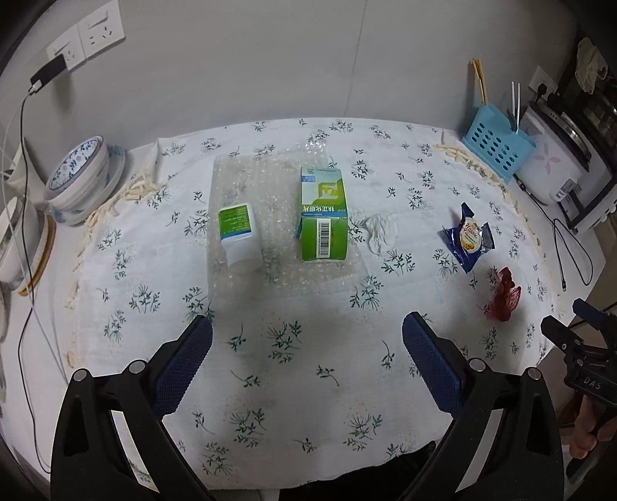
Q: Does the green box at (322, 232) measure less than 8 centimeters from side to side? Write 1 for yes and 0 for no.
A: 1
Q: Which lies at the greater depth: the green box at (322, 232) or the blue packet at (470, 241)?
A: The blue packet sits farther back.
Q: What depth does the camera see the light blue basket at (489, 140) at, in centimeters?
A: Looks like 36.7 centimeters.
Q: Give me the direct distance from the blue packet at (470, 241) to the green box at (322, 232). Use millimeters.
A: Around 231 millimeters.
